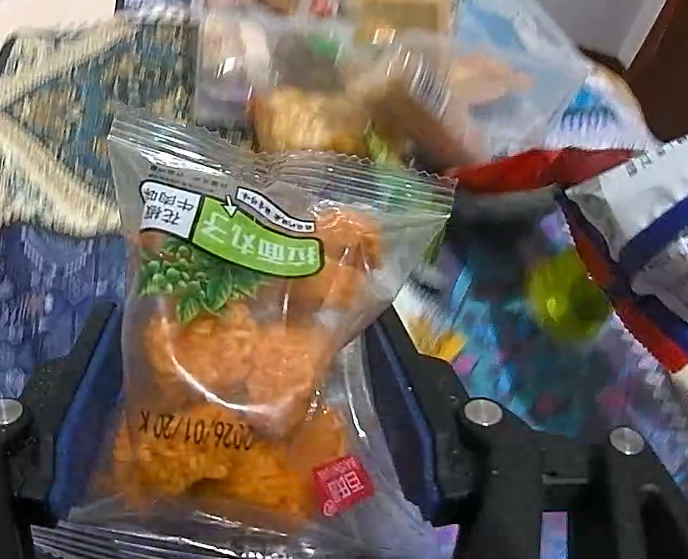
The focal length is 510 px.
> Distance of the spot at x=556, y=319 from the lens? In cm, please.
25.2 centimeters.
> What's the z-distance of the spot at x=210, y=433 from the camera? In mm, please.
85 millimeters.
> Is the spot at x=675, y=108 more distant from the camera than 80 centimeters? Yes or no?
Yes.
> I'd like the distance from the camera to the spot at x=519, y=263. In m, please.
0.267 meters.
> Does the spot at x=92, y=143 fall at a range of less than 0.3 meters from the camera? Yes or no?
Yes.
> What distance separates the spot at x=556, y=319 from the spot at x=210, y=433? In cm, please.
21.4 centimeters.
